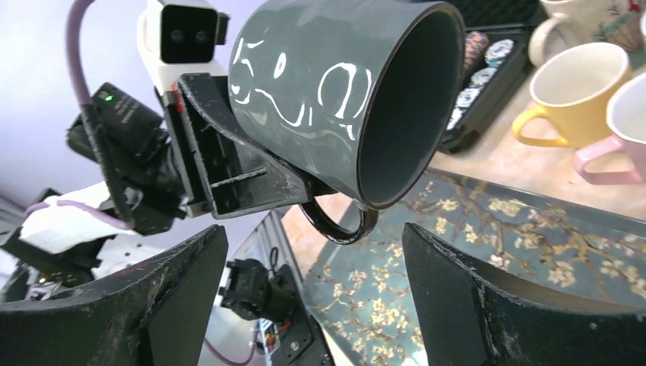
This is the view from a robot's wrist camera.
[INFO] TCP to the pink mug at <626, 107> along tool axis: 15.1cm.
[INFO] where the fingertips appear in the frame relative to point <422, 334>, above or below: Above.
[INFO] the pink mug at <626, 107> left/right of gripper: Right.
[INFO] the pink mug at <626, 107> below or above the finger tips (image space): Above.
